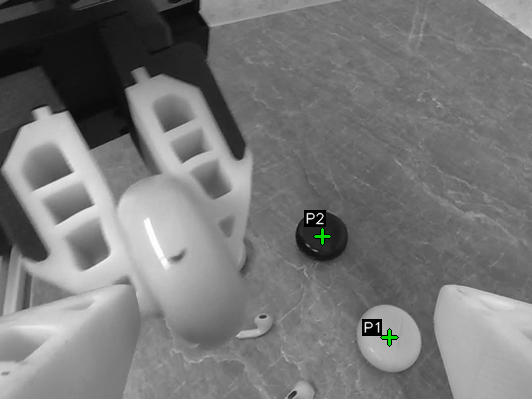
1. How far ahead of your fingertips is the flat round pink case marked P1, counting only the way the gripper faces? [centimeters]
Approx. 13.9 cm.
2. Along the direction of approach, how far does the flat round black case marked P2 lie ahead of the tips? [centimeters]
Approx. 22.1 cm.
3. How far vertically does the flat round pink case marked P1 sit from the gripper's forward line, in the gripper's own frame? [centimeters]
18.3 cm down.
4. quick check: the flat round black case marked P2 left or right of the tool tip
Right.
